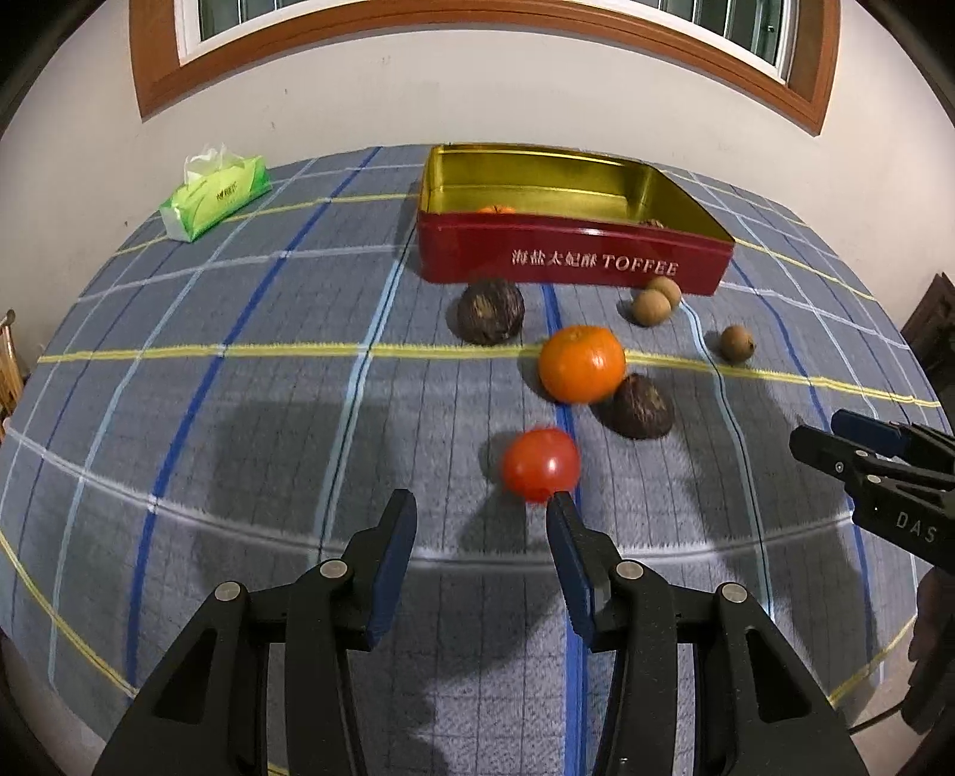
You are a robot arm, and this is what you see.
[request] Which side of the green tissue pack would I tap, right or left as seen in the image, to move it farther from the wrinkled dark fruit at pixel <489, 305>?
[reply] Right
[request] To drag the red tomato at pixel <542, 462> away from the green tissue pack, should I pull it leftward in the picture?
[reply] No
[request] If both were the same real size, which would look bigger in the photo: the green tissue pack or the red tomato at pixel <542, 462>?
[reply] The red tomato
